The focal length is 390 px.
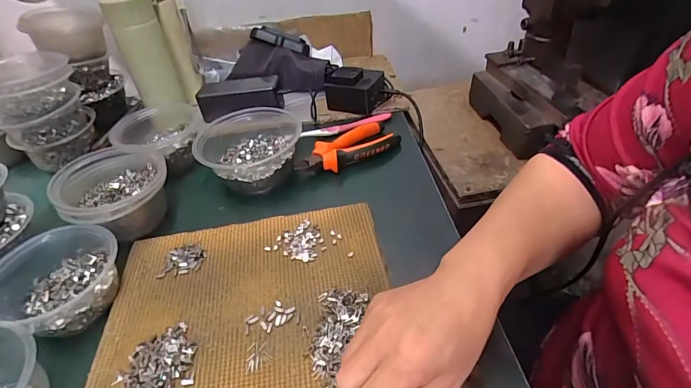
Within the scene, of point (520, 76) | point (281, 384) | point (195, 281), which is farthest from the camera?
point (520, 76)

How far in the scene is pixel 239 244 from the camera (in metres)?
0.43

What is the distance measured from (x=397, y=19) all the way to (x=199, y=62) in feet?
1.22

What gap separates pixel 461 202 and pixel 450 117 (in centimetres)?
18.8

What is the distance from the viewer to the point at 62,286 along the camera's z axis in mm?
395

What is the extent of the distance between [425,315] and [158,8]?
0.56m

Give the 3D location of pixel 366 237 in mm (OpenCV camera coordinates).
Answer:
(22, 46, 415)

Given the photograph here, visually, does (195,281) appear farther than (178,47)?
No

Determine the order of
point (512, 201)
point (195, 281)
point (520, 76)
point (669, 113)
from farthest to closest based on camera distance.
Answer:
point (520, 76), point (195, 281), point (512, 201), point (669, 113)

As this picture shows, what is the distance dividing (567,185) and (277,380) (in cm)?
29.6

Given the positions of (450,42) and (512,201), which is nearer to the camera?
(512,201)

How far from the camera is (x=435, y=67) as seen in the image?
0.81m

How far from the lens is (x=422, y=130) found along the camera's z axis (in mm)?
595

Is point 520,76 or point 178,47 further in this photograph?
point 178,47

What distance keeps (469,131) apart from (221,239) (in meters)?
0.39

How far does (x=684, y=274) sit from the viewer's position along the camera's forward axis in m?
0.21

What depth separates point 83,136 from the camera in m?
0.57

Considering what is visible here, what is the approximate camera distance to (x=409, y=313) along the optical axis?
261 millimetres

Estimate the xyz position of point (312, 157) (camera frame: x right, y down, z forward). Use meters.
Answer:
(-0.043, -0.048, 0.516)

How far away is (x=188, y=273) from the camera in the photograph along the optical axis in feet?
1.32

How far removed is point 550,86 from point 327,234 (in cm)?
36.9

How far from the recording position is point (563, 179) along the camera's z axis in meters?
0.35

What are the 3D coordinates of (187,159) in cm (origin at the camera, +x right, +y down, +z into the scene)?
(-21.6, -4.7, 53.6)
